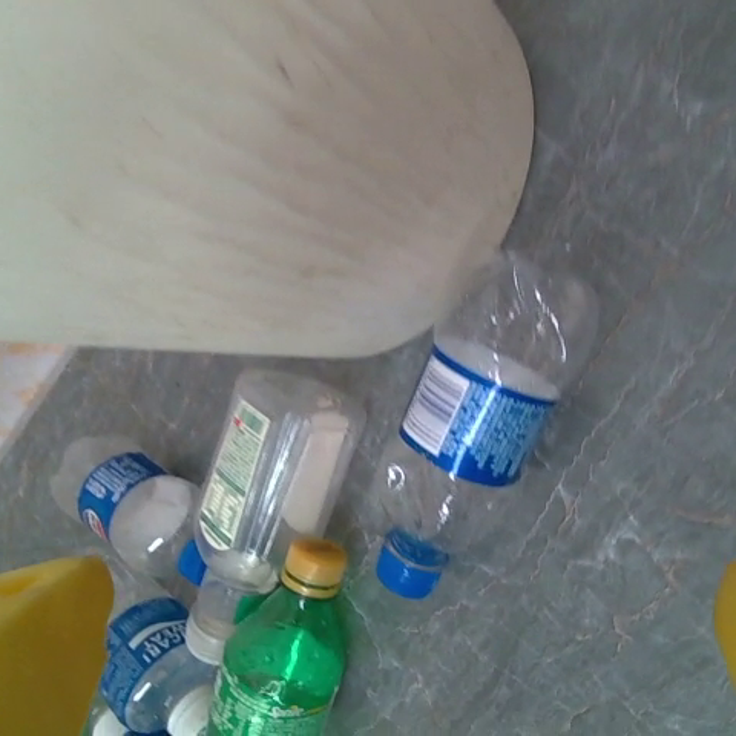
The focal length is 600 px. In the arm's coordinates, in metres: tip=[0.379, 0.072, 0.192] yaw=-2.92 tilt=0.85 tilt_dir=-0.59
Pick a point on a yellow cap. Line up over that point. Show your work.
Yellow cap: pixel (315, 566)
Spot straight below the gripper: (696, 497)
Gap right in the picture ≈ -0.165 m
Gap up in the picture ≈ -0.039 m
Picture right, in the arm's axes = (cos(yaw), sin(yaw)) = (cos(-2.92), sin(-2.92)) = (-0.976, -0.220)
Picture up, in the arm's axes = (-sin(yaw), cos(yaw)) = (0.220, -0.976)
Move = gap right * picture right + gap up * picture up = -0.165 * (-0.976, -0.220) + (-0.039) * (0.220, -0.976) = (0.152, 0.074) m
Goal = tip + move = (0.379, 0.072) + (0.152, 0.074) = (0.531, 0.146) m
Length of the move = sqrt(0.152^2 + 0.074^2) = 0.169 m
Lined up to begin with (within 0.02 m)? 0.169 >= 0.02, so no
